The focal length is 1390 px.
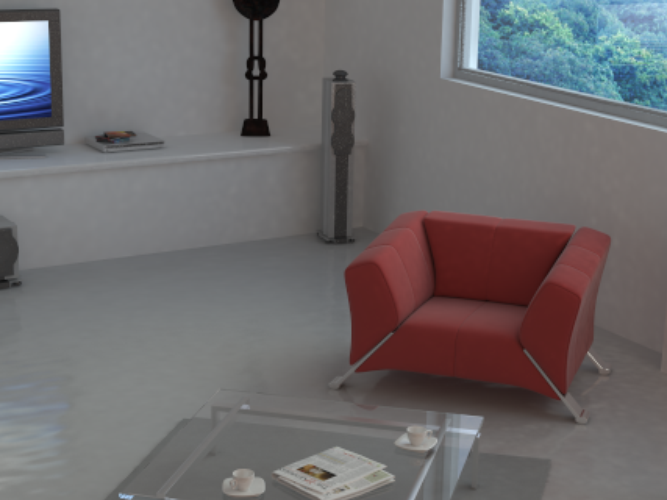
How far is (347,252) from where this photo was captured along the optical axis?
30.6 feet

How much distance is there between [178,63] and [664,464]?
494 cm

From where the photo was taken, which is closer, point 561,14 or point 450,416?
point 450,416

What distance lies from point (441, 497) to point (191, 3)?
543 centimetres

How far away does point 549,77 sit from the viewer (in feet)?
26.9

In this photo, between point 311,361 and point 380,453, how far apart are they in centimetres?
190

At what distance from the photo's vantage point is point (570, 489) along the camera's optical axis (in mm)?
5763

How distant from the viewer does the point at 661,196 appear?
7308mm

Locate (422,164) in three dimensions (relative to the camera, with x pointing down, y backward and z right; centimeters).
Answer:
(-57, -925, 60)

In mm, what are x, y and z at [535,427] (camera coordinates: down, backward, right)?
(826, -6414, 940)

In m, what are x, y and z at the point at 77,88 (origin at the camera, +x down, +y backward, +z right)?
(-1.07, -9.31, -1.70)

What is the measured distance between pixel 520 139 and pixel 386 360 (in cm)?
218

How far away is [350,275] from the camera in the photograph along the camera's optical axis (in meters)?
6.66

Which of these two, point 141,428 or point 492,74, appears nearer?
point 141,428

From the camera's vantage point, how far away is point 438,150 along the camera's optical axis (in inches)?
357

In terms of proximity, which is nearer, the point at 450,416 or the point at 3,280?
the point at 450,416

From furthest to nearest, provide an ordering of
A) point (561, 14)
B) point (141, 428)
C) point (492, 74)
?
1. point (492, 74)
2. point (561, 14)
3. point (141, 428)

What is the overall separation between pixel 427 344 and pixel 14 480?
2.00 metres

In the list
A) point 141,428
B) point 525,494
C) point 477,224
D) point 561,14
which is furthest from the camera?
point 561,14

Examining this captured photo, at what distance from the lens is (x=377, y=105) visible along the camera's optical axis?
9.65 meters

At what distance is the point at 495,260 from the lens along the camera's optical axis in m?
7.07

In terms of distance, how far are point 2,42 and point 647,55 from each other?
398cm

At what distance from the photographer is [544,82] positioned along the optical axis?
8.24 meters
